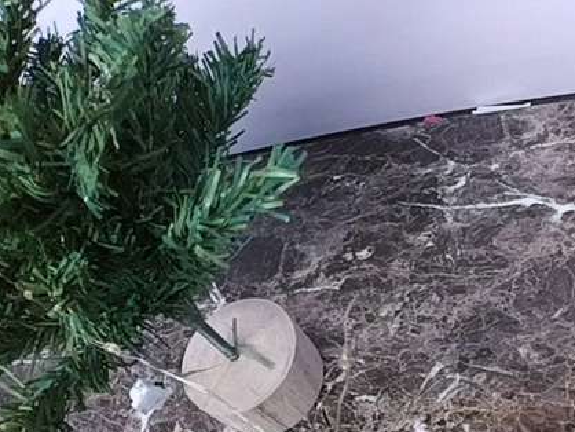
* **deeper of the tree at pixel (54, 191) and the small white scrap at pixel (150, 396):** small white scrap
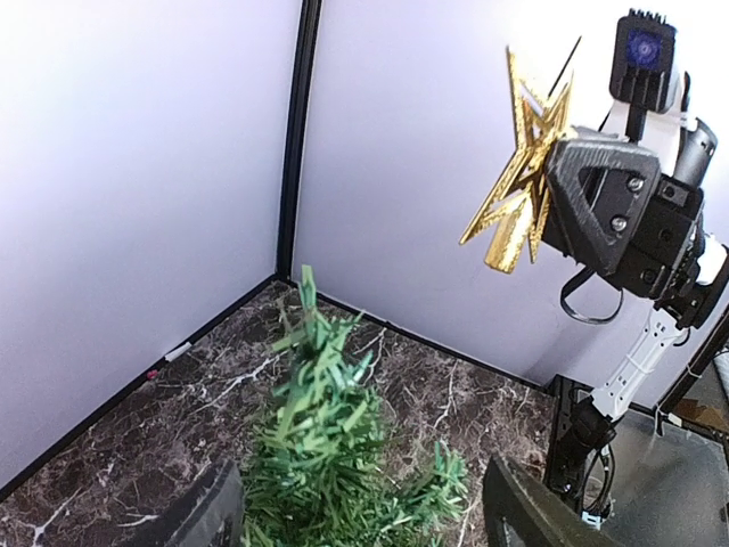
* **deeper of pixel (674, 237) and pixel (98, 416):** pixel (98, 416)
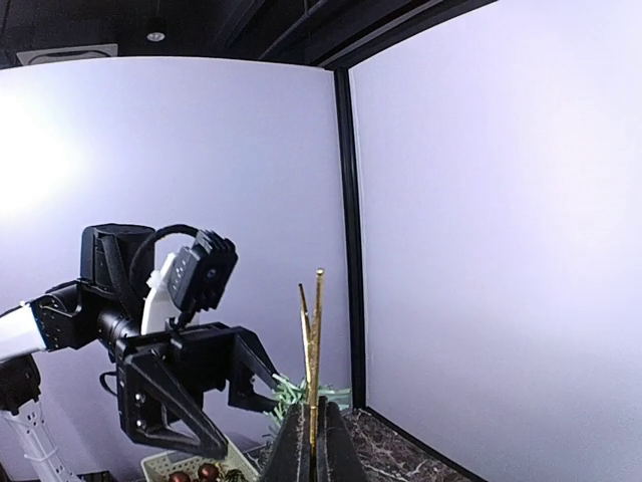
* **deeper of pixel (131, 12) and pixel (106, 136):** pixel (131, 12)
